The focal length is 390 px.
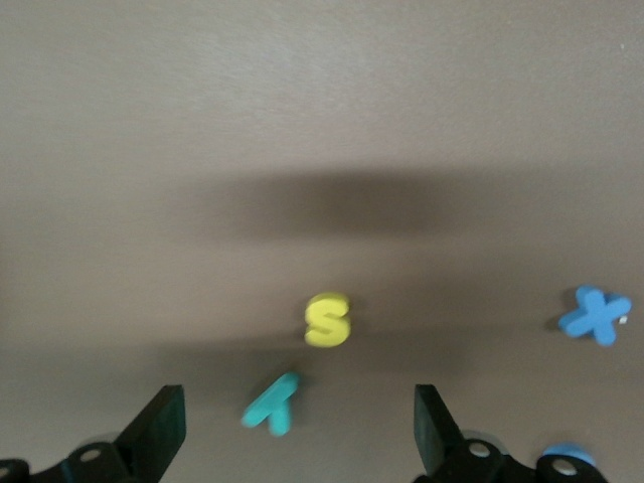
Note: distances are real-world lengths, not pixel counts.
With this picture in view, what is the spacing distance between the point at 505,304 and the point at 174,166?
16.5 centimetres

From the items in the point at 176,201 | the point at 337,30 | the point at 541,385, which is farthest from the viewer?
the point at 541,385

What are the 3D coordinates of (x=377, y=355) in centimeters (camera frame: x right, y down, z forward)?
(2.6, 5.4, 19.3)

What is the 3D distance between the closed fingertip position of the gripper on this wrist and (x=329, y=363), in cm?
3.3

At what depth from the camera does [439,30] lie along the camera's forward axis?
0.153 metres

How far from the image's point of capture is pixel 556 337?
0.188 metres

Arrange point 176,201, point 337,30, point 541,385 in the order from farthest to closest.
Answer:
1. point 541,385
2. point 176,201
3. point 337,30

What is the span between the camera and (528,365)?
193 millimetres

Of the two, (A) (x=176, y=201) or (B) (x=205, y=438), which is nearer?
(A) (x=176, y=201)

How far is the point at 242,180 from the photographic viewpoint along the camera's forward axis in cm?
17.1

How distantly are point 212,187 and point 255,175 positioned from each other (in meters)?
0.020

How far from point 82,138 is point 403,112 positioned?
13.8cm

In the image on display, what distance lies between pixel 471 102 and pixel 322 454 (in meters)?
0.190

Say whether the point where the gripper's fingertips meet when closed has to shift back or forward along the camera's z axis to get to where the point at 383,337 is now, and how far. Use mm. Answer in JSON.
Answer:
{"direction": "forward", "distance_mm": 26}

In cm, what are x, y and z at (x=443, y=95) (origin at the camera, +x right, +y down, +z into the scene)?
(4.9, -6.2, 16.0)

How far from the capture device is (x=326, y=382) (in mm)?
198

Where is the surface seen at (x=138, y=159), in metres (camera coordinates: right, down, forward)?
(-0.082, -0.038, 0.170)

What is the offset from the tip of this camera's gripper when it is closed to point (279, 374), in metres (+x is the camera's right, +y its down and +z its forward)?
(-0.013, 0.003, 0.033)

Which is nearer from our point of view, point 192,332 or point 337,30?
point 337,30

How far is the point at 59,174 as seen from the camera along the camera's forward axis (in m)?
0.172

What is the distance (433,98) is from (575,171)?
0.229 ft

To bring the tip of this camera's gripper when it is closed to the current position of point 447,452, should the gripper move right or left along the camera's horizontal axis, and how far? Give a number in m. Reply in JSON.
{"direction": "right", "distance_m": 0.045}

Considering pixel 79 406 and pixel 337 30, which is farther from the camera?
pixel 79 406

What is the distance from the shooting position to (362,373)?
0.196m

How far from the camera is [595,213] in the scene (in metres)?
0.172

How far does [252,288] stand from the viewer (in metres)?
0.185

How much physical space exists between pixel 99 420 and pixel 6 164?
0.446ft
